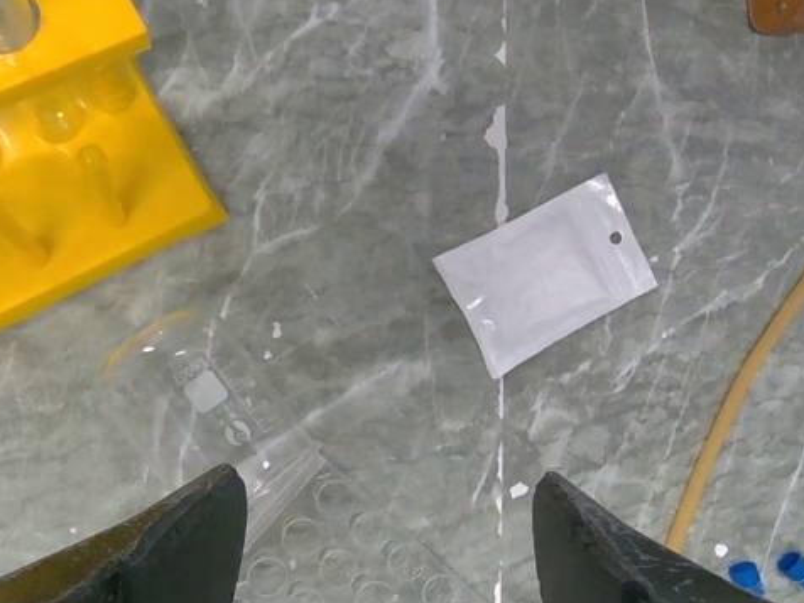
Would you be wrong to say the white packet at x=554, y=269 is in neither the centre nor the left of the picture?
No
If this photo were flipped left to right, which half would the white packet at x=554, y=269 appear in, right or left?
Left
